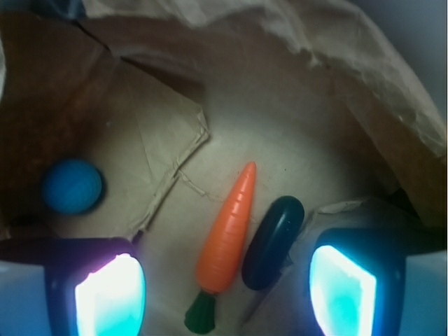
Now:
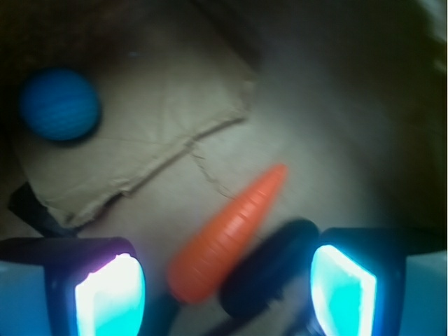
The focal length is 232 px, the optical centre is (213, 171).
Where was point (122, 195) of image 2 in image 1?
[143, 232]
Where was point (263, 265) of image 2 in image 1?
[265, 244]
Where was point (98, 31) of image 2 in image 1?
[76, 118]
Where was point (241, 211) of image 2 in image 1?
[231, 211]
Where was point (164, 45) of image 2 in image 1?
[127, 107]
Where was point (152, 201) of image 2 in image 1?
[166, 227]
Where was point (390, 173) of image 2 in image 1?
[338, 134]
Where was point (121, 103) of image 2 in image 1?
[115, 164]
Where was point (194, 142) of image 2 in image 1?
[179, 171]
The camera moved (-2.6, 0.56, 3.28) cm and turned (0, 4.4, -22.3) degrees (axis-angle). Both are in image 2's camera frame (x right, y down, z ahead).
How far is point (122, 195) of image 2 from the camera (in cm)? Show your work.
Match in image 1: (143, 232)
Lens distortion: small
Without the rotation = (143, 232) rotated by (0, -4.4, 22.3) degrees = (105, 198)
Shift in x = 105 − 122 = -17 px
Pixels from centre = 105 − 213 = -108 px
Depth = (focal length × move right − pixels from centre × move ahead) / shift = (232 × (-2.6) − (-108) × 3.28) / (-17) = (-603.2 − (-354.24)) / (-17) = -248.96 / (-17) = 14.6 cm
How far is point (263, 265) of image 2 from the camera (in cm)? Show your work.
Match in image 1: (265, 244)
Lens distortion: small
Without the rotation = (265, 244) rotated by (0, -4.4, 22.3) degrees = (216, 254)
Shift in x = 216 − 263 = -47 px
Pixels from centre = 216 − 213 = 3 px
Depth = (focal length × move right − pixels from centre × move ahead) / shift = (232 × (-2.6) − 3 × 3.28) / (-47) = (-603.2 − 9.84) / (-47) = -613.04 / (-47) = 13.0 cm
